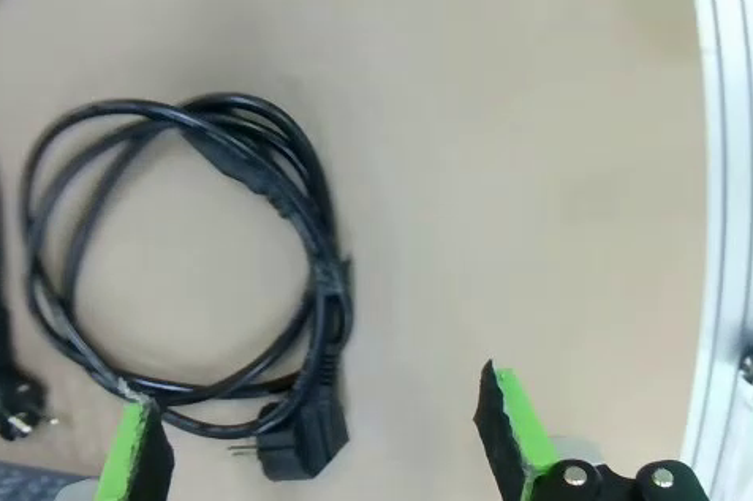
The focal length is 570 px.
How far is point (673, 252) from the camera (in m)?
0.24
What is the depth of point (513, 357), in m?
0.26
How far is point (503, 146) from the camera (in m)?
0.24
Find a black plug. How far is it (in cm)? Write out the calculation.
Position in the image: (295, 452)
Edge pixels: (266, 474), (342, 409)
Apparent size = sqrt((342 - 266)^2 + (474 - 409)^2) = 100 px
True size: about 4.5 cm
Distance from the camera = focal length * true size / apparent size = 570 * 4.5 / 100 = 25.6 cm
